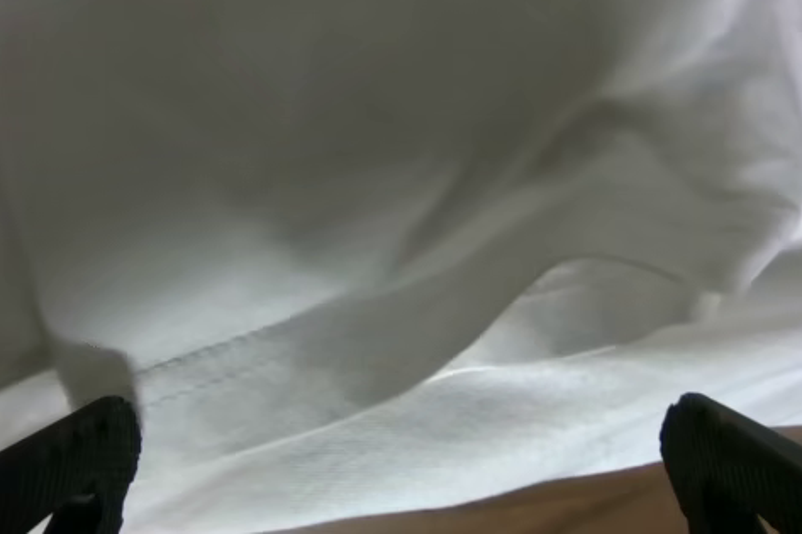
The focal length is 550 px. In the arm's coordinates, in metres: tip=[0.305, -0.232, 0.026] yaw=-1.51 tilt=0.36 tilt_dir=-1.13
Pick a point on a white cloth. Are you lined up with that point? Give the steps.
White cloth: pixel (351, 187)
Where the gripper would land: (368, 369)
Offset right in the image ≈ -0.002 m
Offset up in the image ≈ 0.037 m
Image right, in the arm's axes = (cos(yaw), sin(yaw)) = (cos(-1.51), sin(-1.51)) = (0.061, -0.998)
Image up, in the arm's axes = (-sin(yaw), cos(yaw)) = (0.998, 0.061)
Move = offset right × image right + offset up × image up = -0.002 × (0.061, -0.998) + 0.037 × (0.998, 0.061) = (0.037, 0.004) m
New position = tip + move = (0.305, -0.232) + (0.037, 0.004) = (0.342, -0.228) m
Distance to move = √(0.037² + 0.004²) = 0.037 m
Lined up (within 0.02 m)? 0.037 ≥ 0.02, so no
